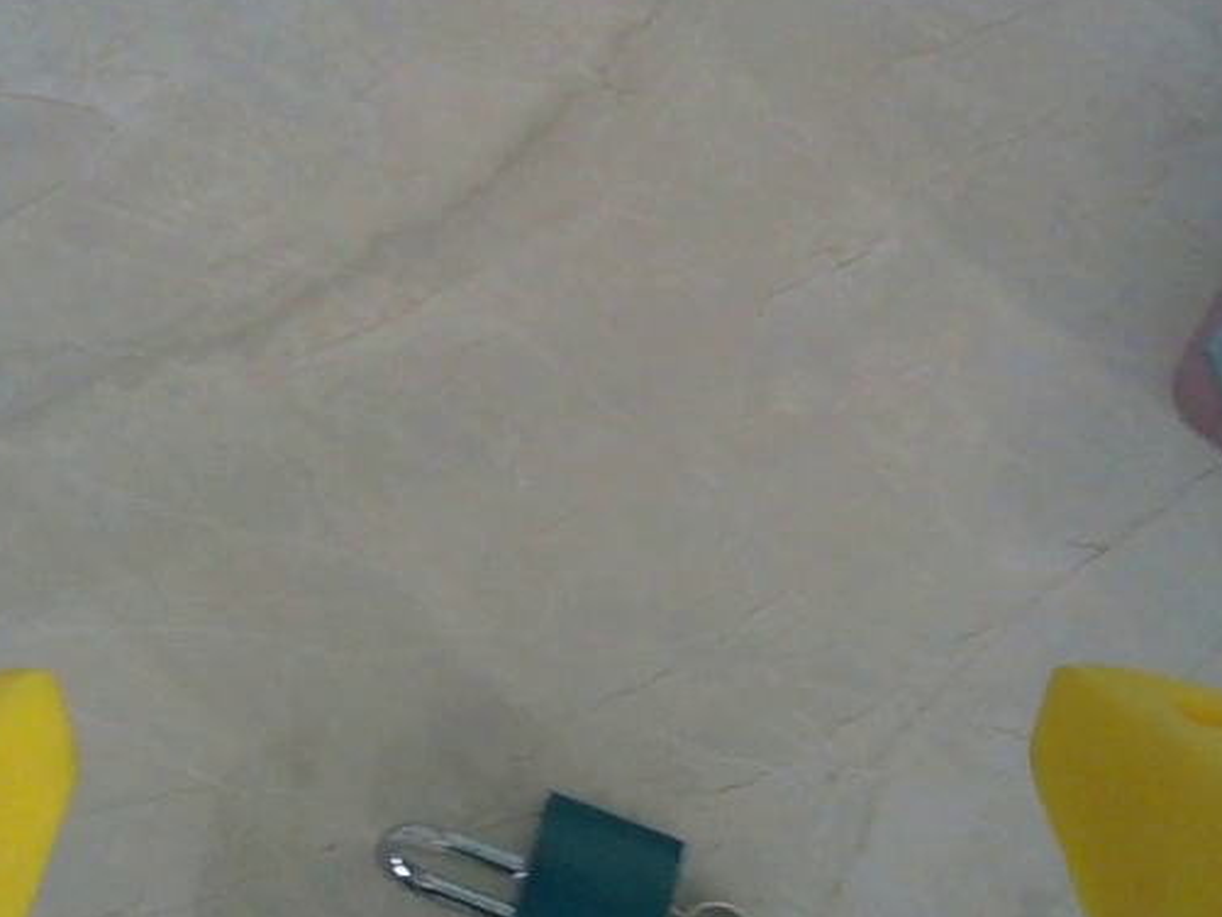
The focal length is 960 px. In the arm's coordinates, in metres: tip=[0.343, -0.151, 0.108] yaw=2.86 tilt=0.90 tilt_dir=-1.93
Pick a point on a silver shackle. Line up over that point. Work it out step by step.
Silver shackle: at (450, 864)
Spot straight below the gripper: (502, 765)
Gap right in the image: about -0.009 m
Gap up in the image: about -0.016 m
Image right, in the arm's axes = (cos(yaw), sin(yaw)) = (cos(2.86), sin(2.86)) = (-0.961, 0.278)
Image up, in the arm's axes = (-sin(yaw), cos(yaw)) = (-0.278, -0.961)
Move = gap right * image right + gap up * image up = -0.009 * (-0.961, 0.278) + (-0.016) * (-0.278, -0.961) = (0.013, 0.013) m
Target = tip + move = (0.343, -0.151) + (0.013, 0.013) = (0.356, -0.138) m
Length of the move = sqrt(0.013^2 + 0.013^2) = 0.018 m
Already lined up (within 0.02 m)? 0.018 < 0.02, so yes
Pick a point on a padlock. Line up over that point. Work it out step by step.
Padlock: at (601, 874)
Spot straight below the gripper: (502, 765)
Gap right in the image: about 0.016 m
Gap up in the image: about -0.017 m
Image right, in the arm's axes = (cos(yaw), sin(yaw)) = (cos(2.86), sin(2.86)) = (-0.961, 0.278)
Image up, in the arm's axes = (-sin(yaw), cos(yaw)) = (-0.278, -0.961)
Move = gap right * image right + gap up * image up = 0.016 * (-0.961, 0.278) + (-0.017) * (-0.278, -0.961) = (-0.011, 0.021) m
Target = tip + move = (0.343, -0.151) + (-0.011, 0.021) = (0.332, -0.130) m
Length of the move = sqrt((-0.011)^2 + 0.021^2) = 0.024 m
Already lined up (within 0.02 m)? 0.024 >= 0.02, so no
